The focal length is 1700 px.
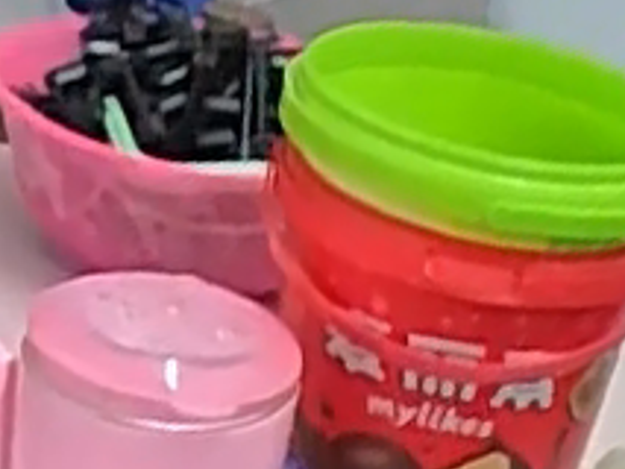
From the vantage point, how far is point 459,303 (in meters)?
0.506

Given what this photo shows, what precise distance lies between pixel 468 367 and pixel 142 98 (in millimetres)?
263

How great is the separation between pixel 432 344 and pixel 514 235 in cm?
4.8

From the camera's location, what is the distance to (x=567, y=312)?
51.3cm

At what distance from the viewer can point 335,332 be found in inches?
20.89

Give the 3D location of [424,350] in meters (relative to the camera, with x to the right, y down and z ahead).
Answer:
(0.034, 0.035, 0.519)

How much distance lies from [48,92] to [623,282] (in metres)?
0.289

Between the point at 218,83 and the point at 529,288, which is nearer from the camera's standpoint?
the point at 529,288

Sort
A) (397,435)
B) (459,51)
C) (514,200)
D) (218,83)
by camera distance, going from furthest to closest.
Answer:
(218,83), (459,51), (397,435), (514,200)

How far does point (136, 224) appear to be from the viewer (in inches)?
26.55

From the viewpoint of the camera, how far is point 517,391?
0.524 meters

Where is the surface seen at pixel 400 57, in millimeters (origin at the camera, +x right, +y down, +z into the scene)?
(30, -61, 588)

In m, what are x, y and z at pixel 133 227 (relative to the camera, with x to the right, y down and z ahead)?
(-0.070, -0.003, 0.678)

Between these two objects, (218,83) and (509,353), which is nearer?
(509,353)

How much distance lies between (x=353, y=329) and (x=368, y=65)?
104 millimetres

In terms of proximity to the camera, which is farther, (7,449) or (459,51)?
(459,51)

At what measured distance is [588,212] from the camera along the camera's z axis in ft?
1.625

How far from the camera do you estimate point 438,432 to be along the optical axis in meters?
0.528

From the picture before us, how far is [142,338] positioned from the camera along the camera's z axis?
1.541 feet

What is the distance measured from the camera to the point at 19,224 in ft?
2.501

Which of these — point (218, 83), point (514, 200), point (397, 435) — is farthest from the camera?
point (218, 83)

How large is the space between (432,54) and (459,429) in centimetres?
14.1
